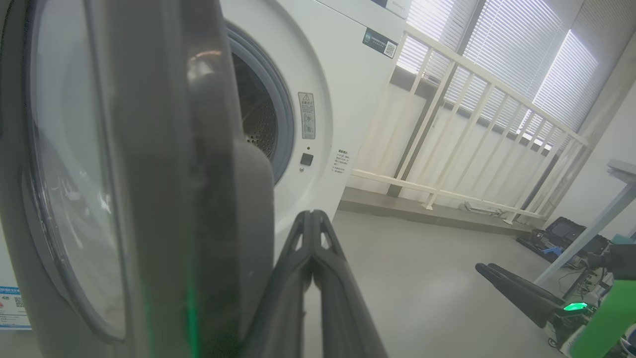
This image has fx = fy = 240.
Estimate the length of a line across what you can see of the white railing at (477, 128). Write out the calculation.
Physical span ~ 87.5 cm
Endpoints: (447, 197), (499, 81)
Apparent span = sqrt((499 - 447)**2 + (197 - 81)**2) = 127 px
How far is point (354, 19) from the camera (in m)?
0.377
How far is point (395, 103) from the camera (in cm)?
152.7
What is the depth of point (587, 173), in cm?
222.4
